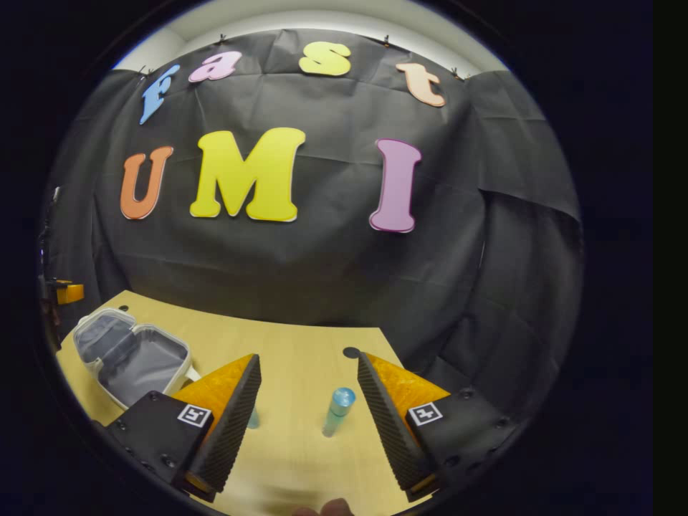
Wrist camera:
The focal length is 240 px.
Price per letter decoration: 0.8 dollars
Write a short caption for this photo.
A gripper reaches over a wooden table in front of a black curtain decorated with colourful letters.

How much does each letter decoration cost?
Each letter decoration costs 0.8 dollars.

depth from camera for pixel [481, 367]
Approximately 81.8 cm

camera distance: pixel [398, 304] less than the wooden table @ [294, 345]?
No

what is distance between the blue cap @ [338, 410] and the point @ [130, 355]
Approximately 52.9 cm

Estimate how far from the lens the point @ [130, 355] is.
Approximately 34.9 cm

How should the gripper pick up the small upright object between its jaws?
Close gently around its sides

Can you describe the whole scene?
A wide, round fisheye view shows two black and orange gripper jaws over a light wooden table, with a small blue object standing between them and an open, pale-rimmed container to the left. Behind the table hangs a black cloth with large colourful letters on it. A fingertip or two can be seen at the bottom edge.

